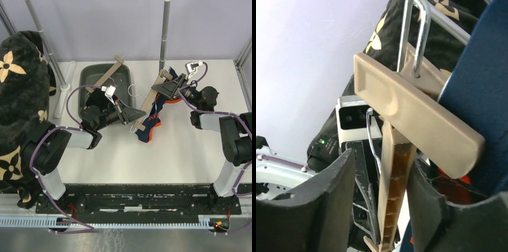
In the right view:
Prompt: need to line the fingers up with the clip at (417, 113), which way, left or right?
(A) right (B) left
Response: (A)

